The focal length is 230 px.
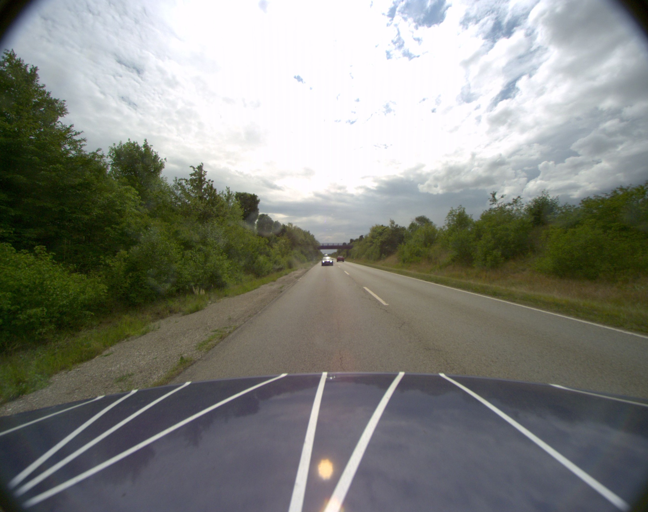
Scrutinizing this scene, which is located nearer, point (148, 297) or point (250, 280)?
point (148, 297)

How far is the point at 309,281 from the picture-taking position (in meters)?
15.3

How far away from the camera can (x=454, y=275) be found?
15419 millimetres

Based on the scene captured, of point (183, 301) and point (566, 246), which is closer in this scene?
point (183, 301)

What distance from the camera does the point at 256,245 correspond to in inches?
741

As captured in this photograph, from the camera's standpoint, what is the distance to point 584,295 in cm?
782

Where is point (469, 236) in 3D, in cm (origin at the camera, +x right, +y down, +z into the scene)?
(1096, -166, 1734)

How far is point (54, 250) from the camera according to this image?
7315 mm

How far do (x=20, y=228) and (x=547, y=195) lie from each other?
26.1 metres

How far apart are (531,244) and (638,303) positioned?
8.64 m

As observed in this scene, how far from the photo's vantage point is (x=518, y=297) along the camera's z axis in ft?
27.1

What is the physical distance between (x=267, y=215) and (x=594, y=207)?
3710 cm

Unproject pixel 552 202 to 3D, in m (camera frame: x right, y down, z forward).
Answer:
(15.27, -3.76, 15.27)

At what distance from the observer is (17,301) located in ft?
13.1

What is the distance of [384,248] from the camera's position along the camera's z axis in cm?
4294

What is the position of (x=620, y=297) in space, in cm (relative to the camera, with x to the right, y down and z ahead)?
(912, 120, 702)

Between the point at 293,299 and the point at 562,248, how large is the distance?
11.0 metres

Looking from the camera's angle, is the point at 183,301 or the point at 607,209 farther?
the point at 607,209

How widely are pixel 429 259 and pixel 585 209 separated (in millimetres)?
12757

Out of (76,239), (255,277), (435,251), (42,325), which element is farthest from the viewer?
(435,251)

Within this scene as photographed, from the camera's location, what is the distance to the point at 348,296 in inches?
364

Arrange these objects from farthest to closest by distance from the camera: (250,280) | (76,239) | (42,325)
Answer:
1. (250,280)
2. (76,239)
3. (42,325)

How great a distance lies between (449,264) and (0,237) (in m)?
22.1
